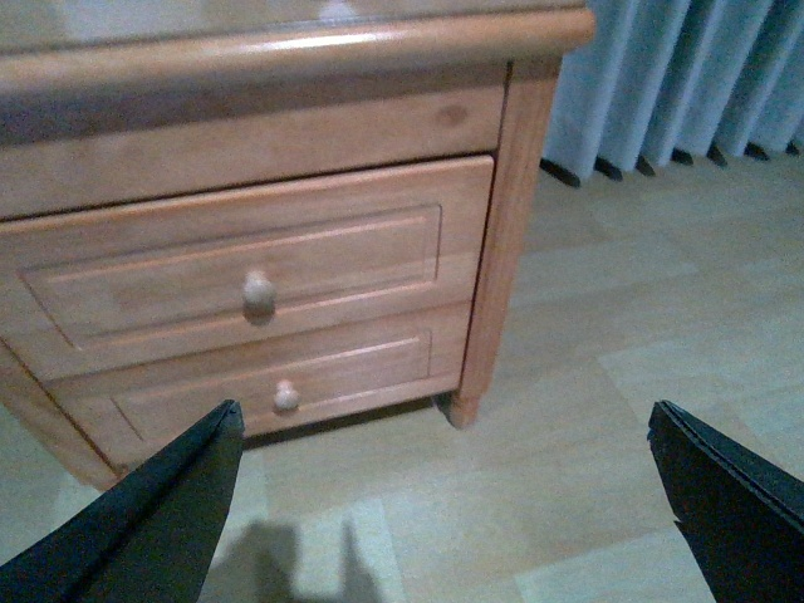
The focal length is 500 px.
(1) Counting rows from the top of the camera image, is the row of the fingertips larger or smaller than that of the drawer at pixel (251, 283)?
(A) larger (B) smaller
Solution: (A)
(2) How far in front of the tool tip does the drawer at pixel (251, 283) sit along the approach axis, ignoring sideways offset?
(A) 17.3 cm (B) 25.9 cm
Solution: (B)
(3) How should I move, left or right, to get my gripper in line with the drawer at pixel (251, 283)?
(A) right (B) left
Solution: (B)
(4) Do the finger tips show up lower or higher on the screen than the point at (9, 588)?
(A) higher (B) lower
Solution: (A)
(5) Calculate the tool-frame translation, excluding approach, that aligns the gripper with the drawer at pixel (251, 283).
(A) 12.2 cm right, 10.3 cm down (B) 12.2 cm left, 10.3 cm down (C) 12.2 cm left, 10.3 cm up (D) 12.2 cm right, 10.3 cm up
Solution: (B)
